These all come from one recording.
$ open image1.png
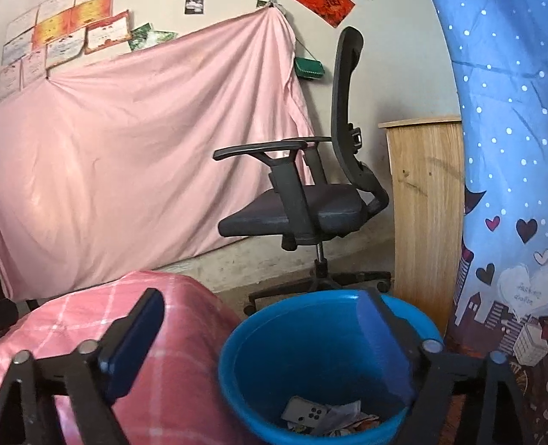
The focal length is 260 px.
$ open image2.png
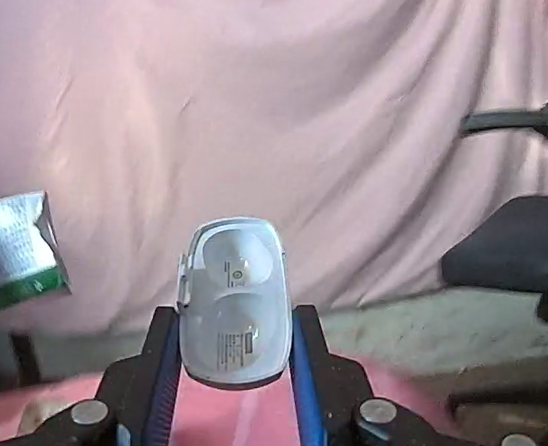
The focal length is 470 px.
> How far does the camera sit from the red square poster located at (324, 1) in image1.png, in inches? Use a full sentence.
Judging by eye, the red square poster located at (324, 1) in image1.png is 45.8 inches from the camera.
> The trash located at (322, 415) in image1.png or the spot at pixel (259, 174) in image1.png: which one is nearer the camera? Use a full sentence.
Between the trash located at (322, 415) in image1.png and the spot at pixel (259, 174) in image1.png, the one closer to the camera is the trash located at (322, 415) in image1.png.
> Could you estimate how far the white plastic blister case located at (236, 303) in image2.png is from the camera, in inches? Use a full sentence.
The white plastic blister case located at (236, 303) in image2.png has a depth from the camera of 4.5 inches.
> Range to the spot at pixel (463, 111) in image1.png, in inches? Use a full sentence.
Seen from the camera, the spot at pixel (463, 111) in image1.png lies at a depth of 9.1 inches.
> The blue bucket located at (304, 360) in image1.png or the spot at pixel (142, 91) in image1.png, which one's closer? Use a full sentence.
Of the spot at pixel (142, 91) in image1.png and the blue bucket located at (304, 360) in image1.png, nearest the camera position is the blue bucket located at (304, 360) in image1.png.
